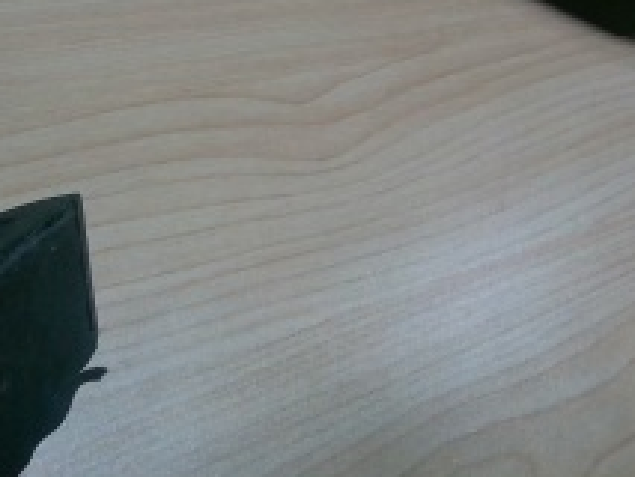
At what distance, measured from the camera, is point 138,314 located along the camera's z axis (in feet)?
0.475

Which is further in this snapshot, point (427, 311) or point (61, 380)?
point (427, 311)

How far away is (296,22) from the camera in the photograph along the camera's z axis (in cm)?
22.5

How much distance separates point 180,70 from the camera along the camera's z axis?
0.201 m

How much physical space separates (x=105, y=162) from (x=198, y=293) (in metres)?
0.049

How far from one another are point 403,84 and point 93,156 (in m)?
0.098

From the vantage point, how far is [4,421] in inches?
2.78

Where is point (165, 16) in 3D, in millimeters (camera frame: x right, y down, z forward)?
(-52, -76, 220)

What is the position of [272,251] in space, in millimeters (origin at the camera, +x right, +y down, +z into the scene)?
(-11, 3, 159)

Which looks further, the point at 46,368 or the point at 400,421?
the point at 400,421

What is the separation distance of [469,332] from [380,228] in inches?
1.40

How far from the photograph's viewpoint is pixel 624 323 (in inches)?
6.11

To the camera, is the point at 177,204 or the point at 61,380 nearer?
the point at 61,380

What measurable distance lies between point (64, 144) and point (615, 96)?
0.177 meters

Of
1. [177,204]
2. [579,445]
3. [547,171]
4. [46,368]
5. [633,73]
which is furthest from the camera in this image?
[633,73]

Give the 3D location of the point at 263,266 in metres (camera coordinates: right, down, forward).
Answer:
(-0.013, 0.007, 0.156)

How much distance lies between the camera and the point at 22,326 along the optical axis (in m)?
0.073

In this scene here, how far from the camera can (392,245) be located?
16.4 cm

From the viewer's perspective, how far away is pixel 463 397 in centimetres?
13.9

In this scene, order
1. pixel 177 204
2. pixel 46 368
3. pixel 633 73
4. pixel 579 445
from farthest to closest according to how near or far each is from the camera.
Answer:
pixel 633 73 > pixel 177 204 > pixel 579 445 > pixel 46 368

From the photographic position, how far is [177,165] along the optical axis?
0.175 m

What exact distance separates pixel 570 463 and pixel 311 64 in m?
0.140
